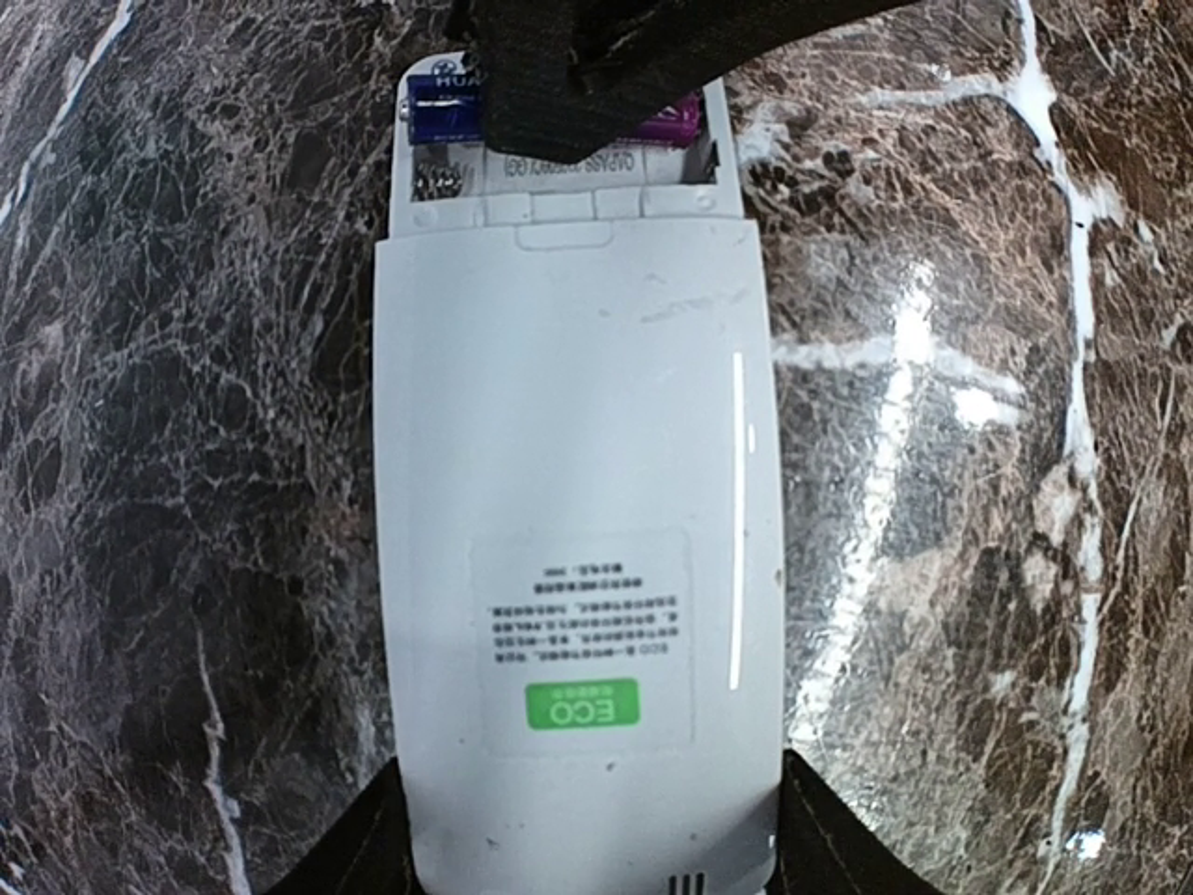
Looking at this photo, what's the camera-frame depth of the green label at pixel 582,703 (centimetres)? 7.9 cm
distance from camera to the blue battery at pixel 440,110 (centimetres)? 7.8 cm
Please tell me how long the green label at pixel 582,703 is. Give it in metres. 0.014 m
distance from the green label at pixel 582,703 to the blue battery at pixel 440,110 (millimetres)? 82 mm
